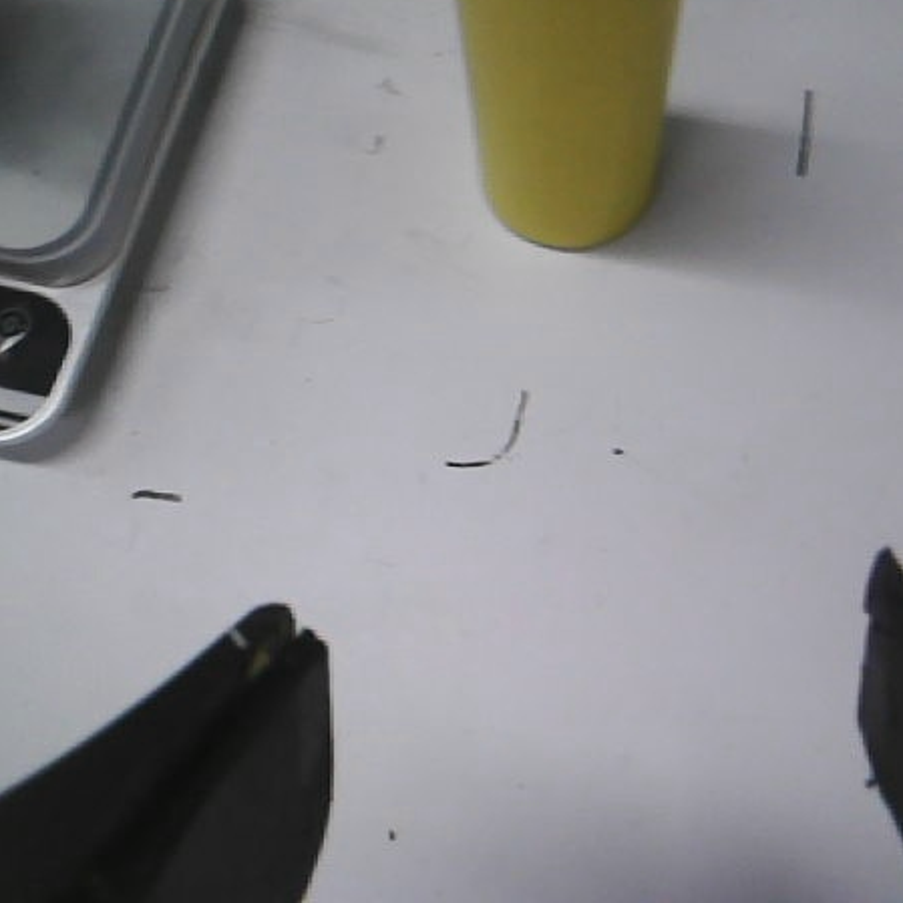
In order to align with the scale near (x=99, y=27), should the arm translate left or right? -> Left.
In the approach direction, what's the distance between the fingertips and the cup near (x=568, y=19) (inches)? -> About 6.6 in.
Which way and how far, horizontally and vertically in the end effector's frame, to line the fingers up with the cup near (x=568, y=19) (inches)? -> 0.2 in left; 2.8 in up.
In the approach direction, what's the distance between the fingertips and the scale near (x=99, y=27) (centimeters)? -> About 25.7 cm.
